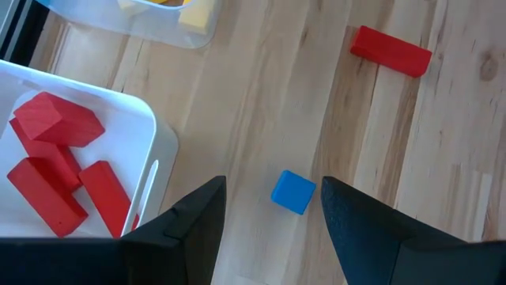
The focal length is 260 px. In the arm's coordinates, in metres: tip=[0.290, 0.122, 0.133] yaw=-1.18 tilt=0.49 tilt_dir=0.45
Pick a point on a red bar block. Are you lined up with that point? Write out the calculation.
Red bar block: at (32, 177)
Spot straight below the gripper: (270, 184)
Offset right in the picture ≈ -0.215 m
Offset up in the picture ≈ 0.009 m
Picture right, in the arm's axes = (cos(yaw), sin(yaw)) = (cos(-1.18), sin(-1.18)) = (0.381, -0.925)
Picture up, in the arm's axes = (-sin(yaw), cos(yaw)) = (0.925, 0.381)
Move = offset right * picture right + offset up * picture up = -0.215 * (0.381, -0.925) + 0.009 * (0.925, 0.381) = (-0.074, 0.202) m
Goal = tip + move = (0.290, 0.122) + (-0.074, 0.202) = (0.216, 0.324) m
Length of the move = sqrt((-0.074)^2 + 0.202^2) = 0.215 m
Lined up (within 0.02 m)? 0.215 >= 0.02, so no
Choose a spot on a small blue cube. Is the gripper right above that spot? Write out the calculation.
Small blue cube: at (292, 193)
Spot straight below the gripper: (270, 184)
Offset right in the picture ≈ 0.018 m
Offset up in the picture ≈ -0.008 m
Picture right, in the arm's axes = (cos(yaw), sin(yaw)) = (cos(-1.18), sin(-1.18)) = (0.381, -0.925)
Picture up, in the arm's axes = (-sin(yaw), cos(yaw)) = (0.925, 0.381)
Move = offset right * picture right + offset up * picture up = 0.018 * (0.381, -0.925) + (-0.008) * (0.925, 0.381) = (-0.001, -0.020) m
Goal = tip + move = (0.290, 0.122) + (-0.001, -0.020) = (0.289, 0.102) m
Length of the move = sqrt((-0.001)^2 + (-0.020)^2) = 0.02002 m
Lined up (within 0.02 m)? 0.02002 >= 0.02, so no
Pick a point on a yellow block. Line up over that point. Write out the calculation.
Yellow block: at (195, 14)
Spot straight below the gripper: (270, 184)
Offset right in the picture ≈ -0.075 m
Offset up in the picture ≈ 0.173 m
Picture right, in the arm's axes = (cos(yaw), sin(yaw)) = (cos(-1.18), sin(-1.18)) = (0.381, -0.925)
Picture up, in the arm's axes = (-sin(yaw), cos(yaw)) = (0.925, 0.381)
Move = offset right * picture right + offset up * picture up = -0.075 * (0.381, -0.925) + 0.173 * (0.925, 0.381) = (0.131, 0.135) m
Goal = tip + move = (0.290, 0.122) + (0.131, 0.135) = (0.421, 0.257) m
Length of the move = sqrt(0.131^2 + 0.135^2) = 0.188 m
Already lined up (within 0.02 m)? 0.188 >= 0.02, so no
